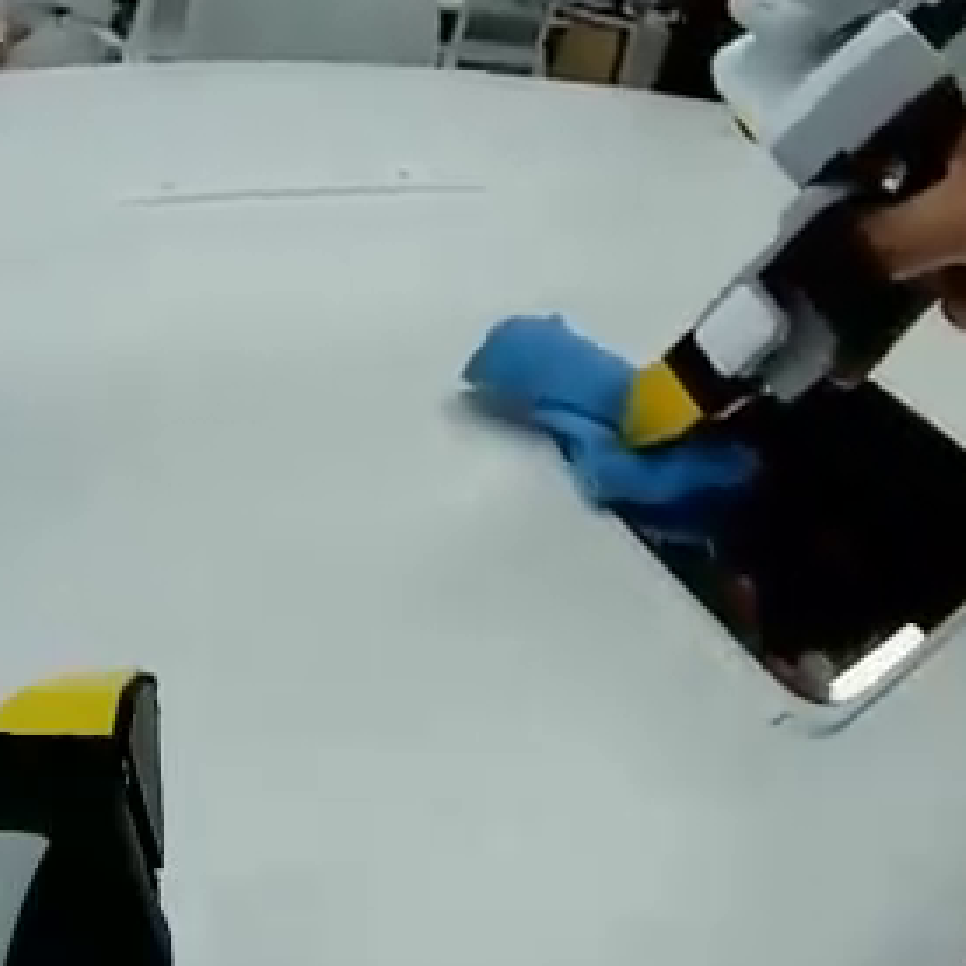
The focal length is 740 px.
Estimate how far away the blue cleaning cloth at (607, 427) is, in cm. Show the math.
True size ≈ 12.5 cm
Endpoints: (483, 339), (716, 506)
Size in pixels = sqrt((716 - 483)^2 + (506 - 339)^2) = 287 px
Depth = focal length * true size / size in pixels = 740 * 12.5 / 287 = 32.2 cm
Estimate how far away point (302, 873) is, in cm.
15.2
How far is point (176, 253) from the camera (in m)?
0.430
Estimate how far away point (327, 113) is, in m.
0.794
